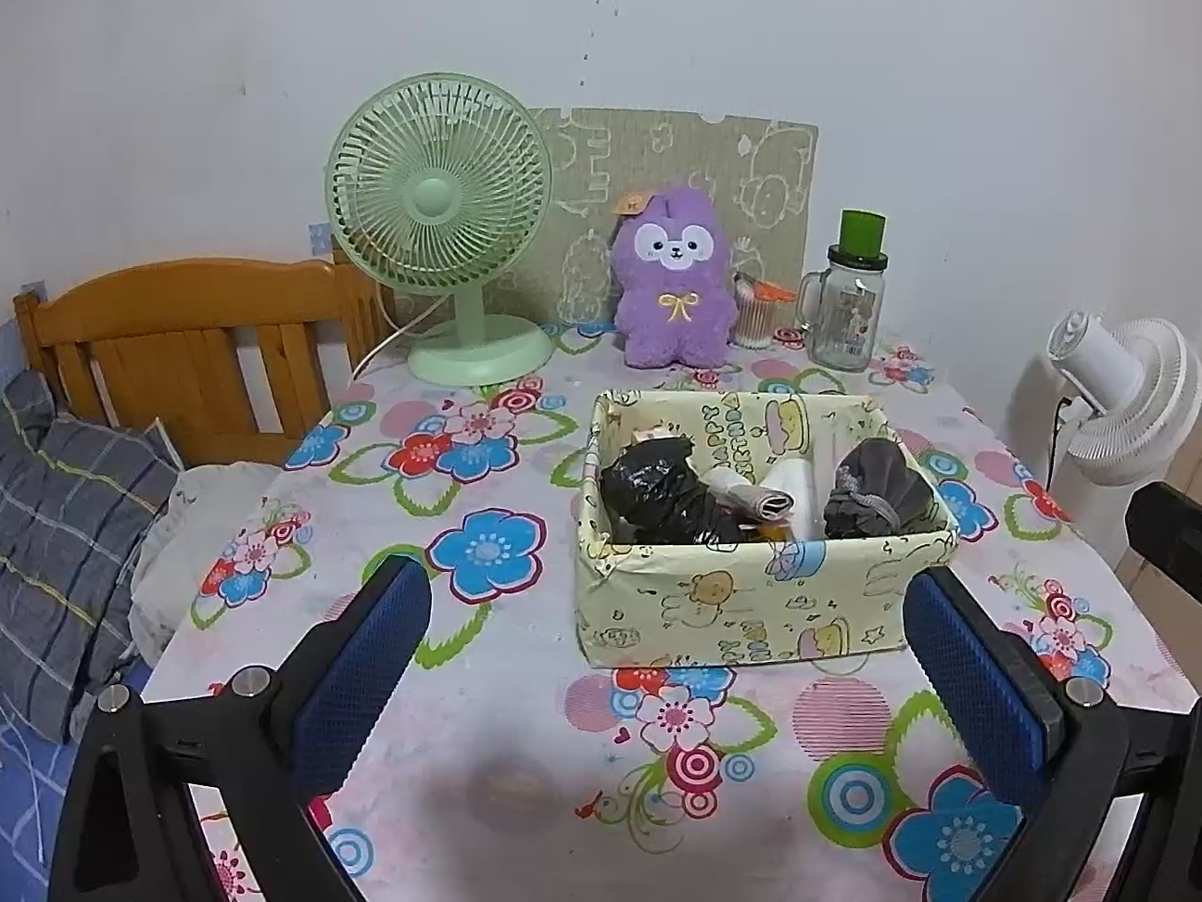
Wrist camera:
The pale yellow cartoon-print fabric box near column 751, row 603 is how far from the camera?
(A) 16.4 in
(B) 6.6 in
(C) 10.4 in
(C)
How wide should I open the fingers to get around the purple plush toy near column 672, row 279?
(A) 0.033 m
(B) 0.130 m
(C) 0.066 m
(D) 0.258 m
(B)
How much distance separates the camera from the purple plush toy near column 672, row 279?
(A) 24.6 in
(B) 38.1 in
(A)
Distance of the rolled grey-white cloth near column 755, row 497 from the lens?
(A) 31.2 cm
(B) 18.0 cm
(A)
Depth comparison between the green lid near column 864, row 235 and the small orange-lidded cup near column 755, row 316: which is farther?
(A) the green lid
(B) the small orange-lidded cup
(B)
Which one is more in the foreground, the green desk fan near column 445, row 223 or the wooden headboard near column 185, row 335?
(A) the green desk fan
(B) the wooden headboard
(A)
